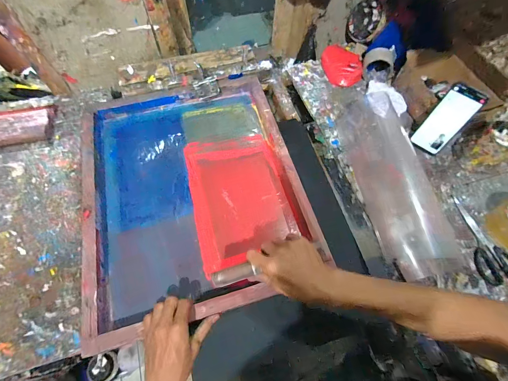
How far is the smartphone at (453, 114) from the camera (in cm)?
60.7
